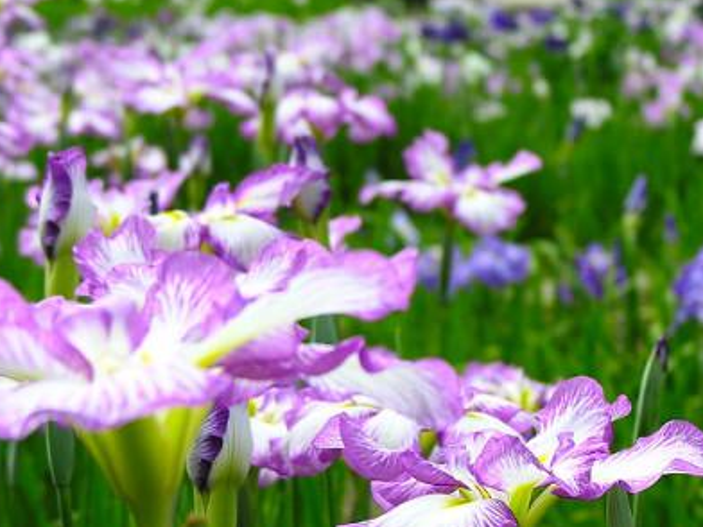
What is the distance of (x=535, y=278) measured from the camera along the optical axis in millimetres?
4122

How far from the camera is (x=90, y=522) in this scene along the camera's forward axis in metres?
2.15

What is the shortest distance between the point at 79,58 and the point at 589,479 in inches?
202

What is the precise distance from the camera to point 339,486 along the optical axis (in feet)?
6.84

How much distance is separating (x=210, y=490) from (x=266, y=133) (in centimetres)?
126

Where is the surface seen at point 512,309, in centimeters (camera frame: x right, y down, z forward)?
(40, 11, 371)

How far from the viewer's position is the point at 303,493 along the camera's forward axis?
7.30 ft

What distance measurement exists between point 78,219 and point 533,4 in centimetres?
1121

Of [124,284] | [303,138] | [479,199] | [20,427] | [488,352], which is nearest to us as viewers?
[20,427]

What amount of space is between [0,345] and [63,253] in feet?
1.83

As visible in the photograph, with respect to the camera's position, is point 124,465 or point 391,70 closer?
point 124,465

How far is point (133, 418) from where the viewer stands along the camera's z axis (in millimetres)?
656

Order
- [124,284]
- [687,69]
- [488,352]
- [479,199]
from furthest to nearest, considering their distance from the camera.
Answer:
[687,69] > [488,352] > [479,199] > [124,284]

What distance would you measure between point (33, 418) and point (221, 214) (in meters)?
0.86

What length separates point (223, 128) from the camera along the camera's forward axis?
5576 mm

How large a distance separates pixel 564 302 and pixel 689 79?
116 inches

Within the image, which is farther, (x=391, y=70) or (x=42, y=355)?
(x=391, y=70)

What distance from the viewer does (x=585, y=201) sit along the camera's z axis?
484cm

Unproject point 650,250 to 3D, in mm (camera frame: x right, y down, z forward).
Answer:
(959, -44, 4726)

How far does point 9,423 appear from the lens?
0.66m

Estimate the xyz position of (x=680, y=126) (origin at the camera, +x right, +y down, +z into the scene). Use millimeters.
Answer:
(1272, -532, 5702)

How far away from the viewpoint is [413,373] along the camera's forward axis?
2.93 ft

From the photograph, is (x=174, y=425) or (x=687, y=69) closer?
(x=174, y=425)
